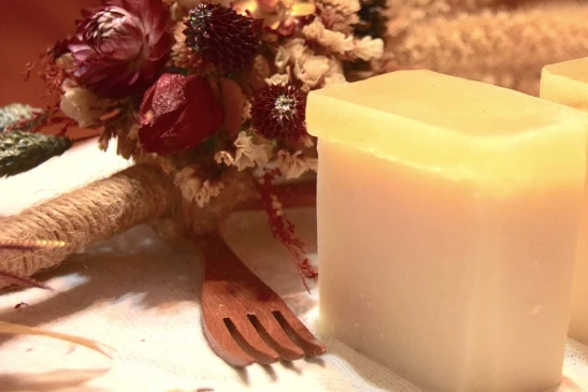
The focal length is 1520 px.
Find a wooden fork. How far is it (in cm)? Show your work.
Position in the image: (247, 313)
Edge pixels: (196, 237), (287, 360)
Size in the image = √((287 - 196)² + (360 - 237)²) = 153 px
Real size ≈ 4.2 cm
Distance = focal length × real size / size in the image = 1520 × 4.2 / 153 = 41.7 cm
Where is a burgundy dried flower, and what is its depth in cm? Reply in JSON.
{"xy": [122, 43], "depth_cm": 44.3}
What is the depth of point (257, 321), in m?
0.417
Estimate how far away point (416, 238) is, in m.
0.389
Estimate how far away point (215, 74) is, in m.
0.446
